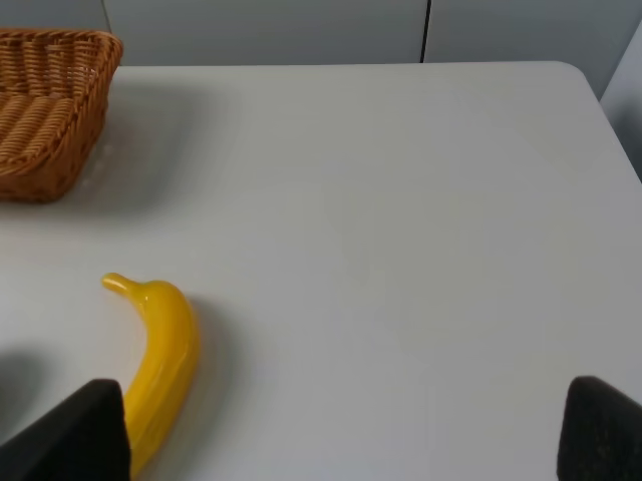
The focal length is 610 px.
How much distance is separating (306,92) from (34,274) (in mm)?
317

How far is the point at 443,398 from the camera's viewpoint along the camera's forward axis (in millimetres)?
395

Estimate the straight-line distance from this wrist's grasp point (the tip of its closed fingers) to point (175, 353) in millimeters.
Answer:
274

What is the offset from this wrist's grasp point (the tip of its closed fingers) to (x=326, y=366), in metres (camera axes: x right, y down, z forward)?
(0.000, 0.054, 0.291)

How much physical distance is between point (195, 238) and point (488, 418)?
256 millimetres

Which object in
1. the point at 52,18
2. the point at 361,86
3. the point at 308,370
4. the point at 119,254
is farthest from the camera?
the point at 52,18

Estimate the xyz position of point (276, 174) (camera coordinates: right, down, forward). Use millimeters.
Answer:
(-42, -59, 543)

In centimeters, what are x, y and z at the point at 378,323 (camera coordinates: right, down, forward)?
(4.0, 5.9, 43.6)

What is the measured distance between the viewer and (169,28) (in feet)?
2.466

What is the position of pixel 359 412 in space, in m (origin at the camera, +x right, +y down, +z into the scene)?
(0.023, 0.108, 0.388)

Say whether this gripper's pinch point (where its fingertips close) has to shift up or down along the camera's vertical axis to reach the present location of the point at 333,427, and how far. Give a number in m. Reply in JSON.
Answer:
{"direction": "down", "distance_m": 0.086}

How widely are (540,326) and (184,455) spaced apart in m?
0.255

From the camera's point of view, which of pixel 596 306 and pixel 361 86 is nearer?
pixel 596 306

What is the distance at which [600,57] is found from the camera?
0.743 meters

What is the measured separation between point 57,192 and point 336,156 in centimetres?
23.9

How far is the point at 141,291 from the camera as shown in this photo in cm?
42.0

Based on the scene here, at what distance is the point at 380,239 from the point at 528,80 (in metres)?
0.287

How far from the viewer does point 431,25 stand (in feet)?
2.375

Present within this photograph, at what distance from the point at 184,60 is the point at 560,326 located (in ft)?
1.862

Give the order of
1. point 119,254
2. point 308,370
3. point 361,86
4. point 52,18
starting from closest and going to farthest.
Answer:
point 308,370 → point 119,254 → point 361,86 → point 52,18

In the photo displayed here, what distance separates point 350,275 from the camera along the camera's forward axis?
1.526 feet

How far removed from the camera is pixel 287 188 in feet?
1.742

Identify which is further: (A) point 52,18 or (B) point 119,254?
(A) point 52,18

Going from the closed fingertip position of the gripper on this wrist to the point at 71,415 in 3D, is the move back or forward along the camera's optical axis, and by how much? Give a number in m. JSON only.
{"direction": "back", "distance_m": 0.020}

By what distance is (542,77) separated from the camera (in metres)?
0.655

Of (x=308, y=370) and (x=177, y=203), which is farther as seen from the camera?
(x=177, y=203)

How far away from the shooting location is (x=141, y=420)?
13.51 inches
